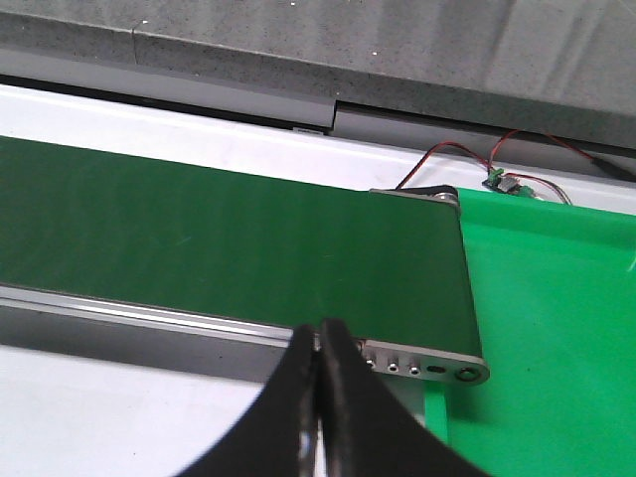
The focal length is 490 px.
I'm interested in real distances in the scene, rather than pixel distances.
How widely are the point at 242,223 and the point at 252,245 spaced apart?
2.5 centimetres

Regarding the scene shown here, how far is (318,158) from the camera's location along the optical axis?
1.817 feet

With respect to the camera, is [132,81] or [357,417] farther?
[132,81]

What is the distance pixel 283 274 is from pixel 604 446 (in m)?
0.253

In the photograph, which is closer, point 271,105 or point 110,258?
point 110,258

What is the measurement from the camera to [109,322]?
30.8 cm

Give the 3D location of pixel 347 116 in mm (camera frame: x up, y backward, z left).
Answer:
(129, -573, -38)

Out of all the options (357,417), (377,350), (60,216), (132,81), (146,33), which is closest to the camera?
(357,417)

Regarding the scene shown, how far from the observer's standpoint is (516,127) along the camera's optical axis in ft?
1.775

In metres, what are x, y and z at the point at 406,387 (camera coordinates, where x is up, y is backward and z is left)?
(-0.116, -0.355, -0.066)

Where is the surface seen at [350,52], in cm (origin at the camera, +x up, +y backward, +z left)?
(19.5, -54.7, -3.9)

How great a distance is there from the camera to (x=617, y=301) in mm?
445

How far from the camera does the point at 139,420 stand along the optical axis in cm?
32.2

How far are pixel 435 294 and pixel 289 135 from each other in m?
0.307

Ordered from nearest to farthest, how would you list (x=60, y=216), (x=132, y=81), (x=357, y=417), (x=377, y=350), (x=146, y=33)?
(x=357, y=417), (x=377, y=350), (x=60, y=216), (x=146, y=33), (x=132, y=81)

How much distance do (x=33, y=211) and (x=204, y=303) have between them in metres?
0.148

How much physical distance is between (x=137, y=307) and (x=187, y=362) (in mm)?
65

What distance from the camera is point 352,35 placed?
581 millimetres

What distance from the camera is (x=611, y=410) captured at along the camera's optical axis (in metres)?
0.363

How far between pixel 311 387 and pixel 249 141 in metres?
0.497

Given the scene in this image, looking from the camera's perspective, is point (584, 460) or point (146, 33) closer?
point (584, 460)

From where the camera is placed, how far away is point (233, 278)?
33.0cm

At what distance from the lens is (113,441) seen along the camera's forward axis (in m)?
0.310
